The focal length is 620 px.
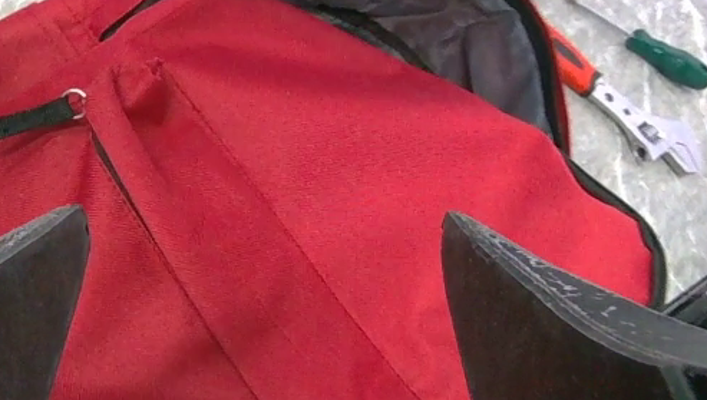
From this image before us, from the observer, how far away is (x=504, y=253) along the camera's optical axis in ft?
0.383

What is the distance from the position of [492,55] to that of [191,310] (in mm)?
263

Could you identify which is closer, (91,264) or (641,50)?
(91,264)

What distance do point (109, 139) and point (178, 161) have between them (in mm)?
35

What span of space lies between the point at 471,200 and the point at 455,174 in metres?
0.015

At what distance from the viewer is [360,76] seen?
0.326m

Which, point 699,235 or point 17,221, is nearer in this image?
point 17,221

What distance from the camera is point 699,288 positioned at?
553 mm

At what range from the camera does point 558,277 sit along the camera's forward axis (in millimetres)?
106

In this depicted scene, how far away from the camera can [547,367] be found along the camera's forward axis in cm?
9.4

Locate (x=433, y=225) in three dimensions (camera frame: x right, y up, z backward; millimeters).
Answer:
(38, -12, -311)

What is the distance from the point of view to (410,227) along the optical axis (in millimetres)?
308

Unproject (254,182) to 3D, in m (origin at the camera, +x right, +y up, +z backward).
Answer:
(-0.046, 0.008, -0.284)

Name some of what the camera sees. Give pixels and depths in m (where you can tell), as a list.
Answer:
- red handle [572,63]
- green-handled screwdriver [671,62]: 0.607 m

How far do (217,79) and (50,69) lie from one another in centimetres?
8.3

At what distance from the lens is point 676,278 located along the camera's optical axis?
1.795 feet

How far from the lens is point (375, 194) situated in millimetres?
307

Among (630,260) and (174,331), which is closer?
(174,331)
